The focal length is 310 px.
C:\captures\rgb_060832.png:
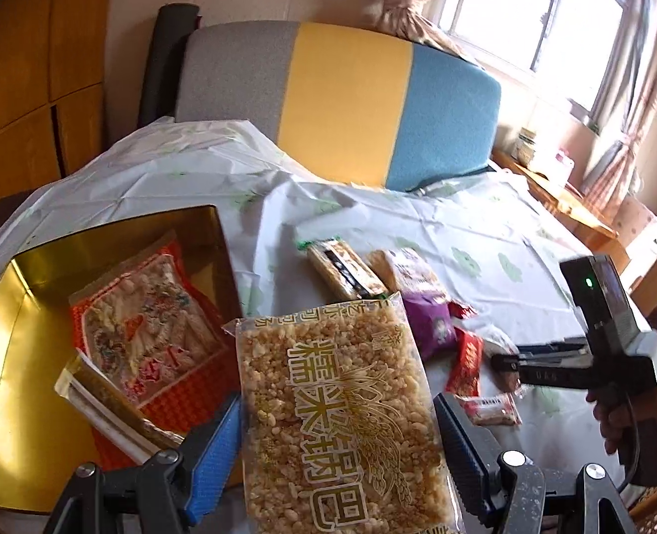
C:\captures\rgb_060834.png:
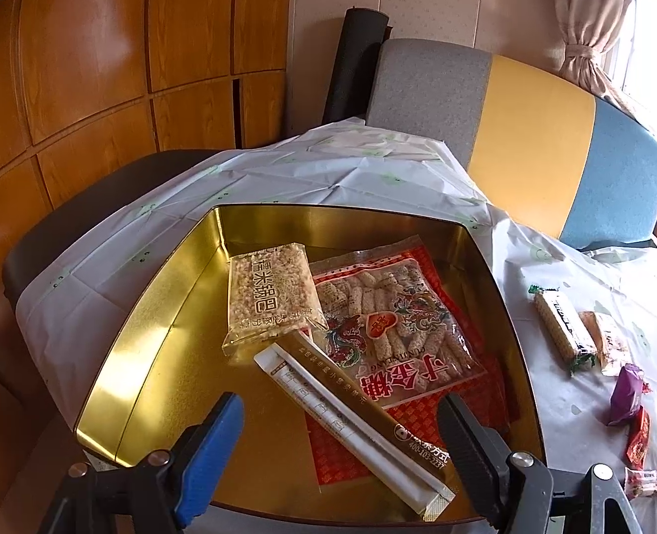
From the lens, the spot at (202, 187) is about 48 centimeters away.
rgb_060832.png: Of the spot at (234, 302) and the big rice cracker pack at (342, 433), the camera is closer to the big rice cracker pack at (342, 433).
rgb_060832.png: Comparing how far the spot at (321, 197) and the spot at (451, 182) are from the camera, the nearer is the spot at (321, 197).
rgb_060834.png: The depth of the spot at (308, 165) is 53 centimeters.
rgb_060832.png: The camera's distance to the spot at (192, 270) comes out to 30 centimeters.
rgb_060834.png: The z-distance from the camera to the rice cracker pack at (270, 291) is 26 centimeters.
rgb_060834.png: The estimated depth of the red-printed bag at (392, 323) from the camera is 23 centimeters.
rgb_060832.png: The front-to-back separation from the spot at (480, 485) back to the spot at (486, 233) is 45 centimeters.
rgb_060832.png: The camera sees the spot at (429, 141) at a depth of 96 centimeters.
